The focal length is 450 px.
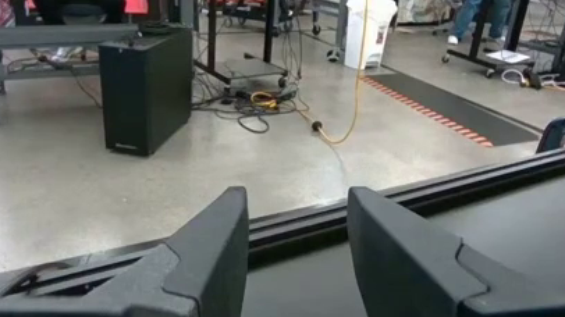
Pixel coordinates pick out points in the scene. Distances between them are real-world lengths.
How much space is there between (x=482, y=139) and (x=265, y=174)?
1368mm

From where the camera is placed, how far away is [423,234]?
8.1 cm

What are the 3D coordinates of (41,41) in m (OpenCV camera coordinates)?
(-1.193, -0.579, 2.116)

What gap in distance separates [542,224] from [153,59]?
6.057 feet

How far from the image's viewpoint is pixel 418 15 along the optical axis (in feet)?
17.102

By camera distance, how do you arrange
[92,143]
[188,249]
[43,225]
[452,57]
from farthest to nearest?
[452,57] → [92,143] → [43,225] → [188,249]

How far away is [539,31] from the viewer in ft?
14.756

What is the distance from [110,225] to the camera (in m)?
1.694

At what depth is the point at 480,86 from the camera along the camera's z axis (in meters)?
3.601

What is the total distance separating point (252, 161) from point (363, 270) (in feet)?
7.109

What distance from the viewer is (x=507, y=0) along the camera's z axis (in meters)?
4.092

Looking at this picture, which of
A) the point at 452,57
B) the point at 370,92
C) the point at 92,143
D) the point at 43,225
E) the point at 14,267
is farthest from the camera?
the point at 452,57

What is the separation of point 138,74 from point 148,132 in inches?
11.60

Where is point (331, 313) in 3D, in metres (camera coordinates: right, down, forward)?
(0.034, 0.107, 0.324)

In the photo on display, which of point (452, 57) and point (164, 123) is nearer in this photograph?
point (164, 123)

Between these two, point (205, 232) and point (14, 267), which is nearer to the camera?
point (205, 232)

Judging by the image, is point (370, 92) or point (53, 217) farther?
point (370, 92)

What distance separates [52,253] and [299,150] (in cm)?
130.3

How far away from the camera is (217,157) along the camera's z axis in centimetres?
225.4

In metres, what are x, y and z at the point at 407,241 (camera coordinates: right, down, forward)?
(0.021, 0.014, 0.078)

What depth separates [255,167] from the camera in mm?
2199

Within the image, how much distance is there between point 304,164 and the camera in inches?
89.43

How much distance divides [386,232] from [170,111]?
232.3 cm
